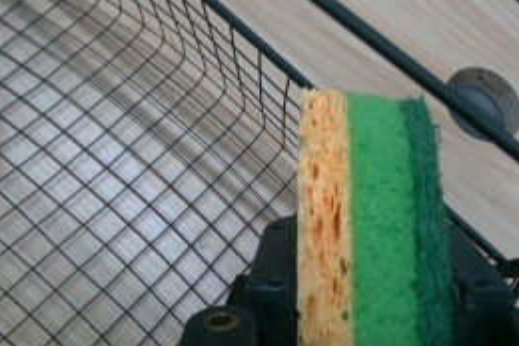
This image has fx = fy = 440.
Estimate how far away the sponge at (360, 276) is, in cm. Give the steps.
True size ~ 2.6 cm
Opposite edges: (298, 276), (450, 276)
Apparent size = 450 - 298 = 152 px
Depth = focal length * true size / apparent size = 440 * 2.6 / 152 = 7.5 cm
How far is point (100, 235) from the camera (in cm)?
18.6
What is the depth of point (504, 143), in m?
0.095
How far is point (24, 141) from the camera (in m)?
0.191
